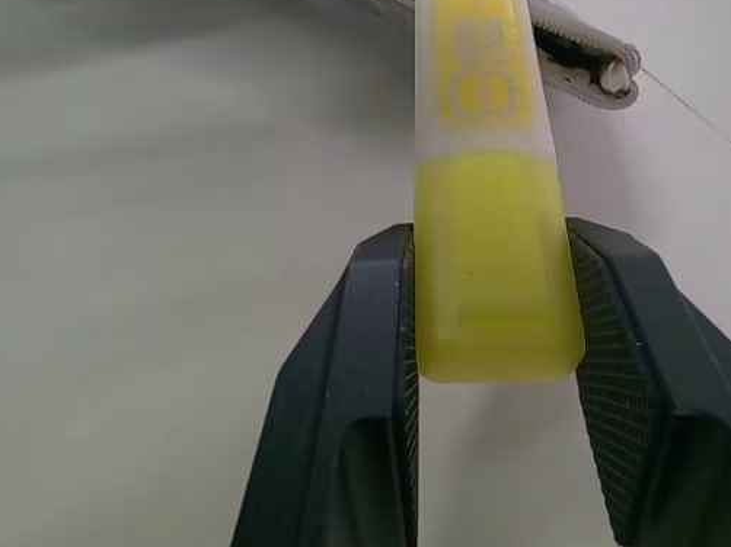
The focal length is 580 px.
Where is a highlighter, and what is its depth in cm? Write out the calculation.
Pixel: (487, 152)
Edge pixels: (418, 159), (553, 153)
Apparent size = sqrt((553 - 418)^2 + (159 - 153)^2) = 135 px
Real size ≈ 2.4 cm
Distance from the camera = focal length * real size / apparent size = 580 * 2.4 / 135 = 10.3 cm
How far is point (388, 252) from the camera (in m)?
0.081
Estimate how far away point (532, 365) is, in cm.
8.1
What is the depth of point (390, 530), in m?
0.066
